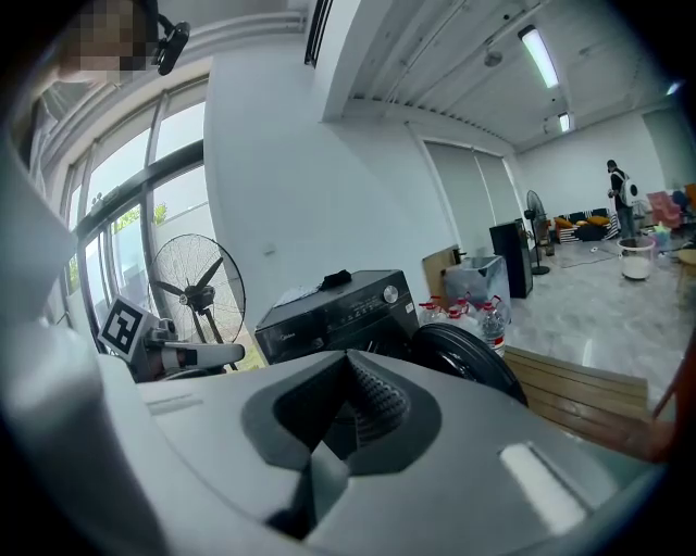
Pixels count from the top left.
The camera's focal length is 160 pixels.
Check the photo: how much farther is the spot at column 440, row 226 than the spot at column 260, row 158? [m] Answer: About 0.6 m
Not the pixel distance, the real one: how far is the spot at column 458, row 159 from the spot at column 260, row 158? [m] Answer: About 3.0 m
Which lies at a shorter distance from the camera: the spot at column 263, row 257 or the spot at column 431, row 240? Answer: The spot at column 263, row 257
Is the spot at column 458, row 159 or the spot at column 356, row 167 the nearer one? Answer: The spot at column 356, row 167
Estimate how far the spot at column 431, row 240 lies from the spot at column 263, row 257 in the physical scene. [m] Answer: About 1.7 m
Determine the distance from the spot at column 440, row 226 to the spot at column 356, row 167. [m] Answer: About 1.2 m
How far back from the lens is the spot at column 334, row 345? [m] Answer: About 0.5 m
